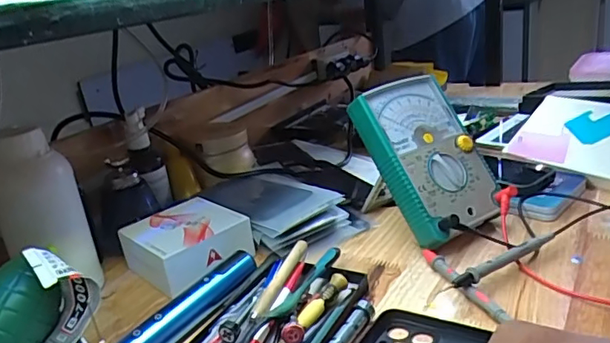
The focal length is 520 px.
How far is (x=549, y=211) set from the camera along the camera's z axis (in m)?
0.54

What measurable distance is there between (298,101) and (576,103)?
521 millimetres

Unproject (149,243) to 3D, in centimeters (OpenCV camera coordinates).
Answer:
(-15.2, 7.0, 51.0)

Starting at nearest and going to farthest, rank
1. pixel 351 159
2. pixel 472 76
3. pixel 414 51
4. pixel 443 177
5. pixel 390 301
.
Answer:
pixel 390 301, pixel 443 177, pixel 351 159, pixel 414 51, pixel 472 76

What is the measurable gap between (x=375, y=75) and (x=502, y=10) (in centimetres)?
83.7

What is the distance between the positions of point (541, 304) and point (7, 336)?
0.41 meters

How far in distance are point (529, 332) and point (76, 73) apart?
4.073 feet

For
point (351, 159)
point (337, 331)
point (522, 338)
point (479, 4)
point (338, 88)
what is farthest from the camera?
point (479, 4)

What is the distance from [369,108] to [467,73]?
1.81 m

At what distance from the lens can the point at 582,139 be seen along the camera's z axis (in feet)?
2.02

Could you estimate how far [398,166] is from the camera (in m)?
0.50

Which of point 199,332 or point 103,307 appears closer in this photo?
point 199,332

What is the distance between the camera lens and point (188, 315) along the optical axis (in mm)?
434

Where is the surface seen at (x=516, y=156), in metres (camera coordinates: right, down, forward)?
(0.267, -0.019, 0.655)

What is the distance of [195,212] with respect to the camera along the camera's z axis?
56.6 cm

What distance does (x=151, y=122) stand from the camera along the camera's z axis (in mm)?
669

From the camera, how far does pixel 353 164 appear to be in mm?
734

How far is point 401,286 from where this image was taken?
0.47m

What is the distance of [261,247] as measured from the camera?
0.54m

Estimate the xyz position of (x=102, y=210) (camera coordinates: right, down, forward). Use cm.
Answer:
(-22.9, 4.4, 59.1)

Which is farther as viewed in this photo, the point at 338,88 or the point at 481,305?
the point at 338,88

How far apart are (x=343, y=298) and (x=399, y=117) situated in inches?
7.73
